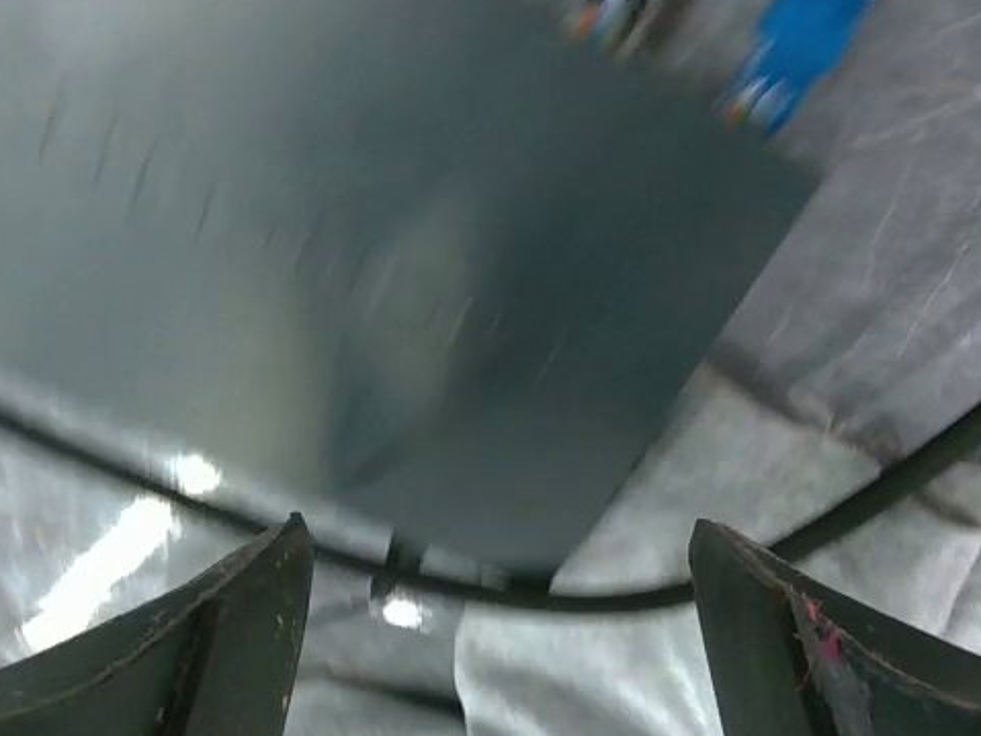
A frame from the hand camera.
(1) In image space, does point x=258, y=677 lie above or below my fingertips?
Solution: In the photo, point x=258, y=677 is below the fingertips.
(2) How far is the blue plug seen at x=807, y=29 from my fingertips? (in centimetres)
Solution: Straight-line range from the fingertips to the blue plug seen at x=807, y=29: 9.9 cm.
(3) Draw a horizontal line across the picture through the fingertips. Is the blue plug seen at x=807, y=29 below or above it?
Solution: In the picture, the blue plug seen at x=807, y=29 is above the fingertips.
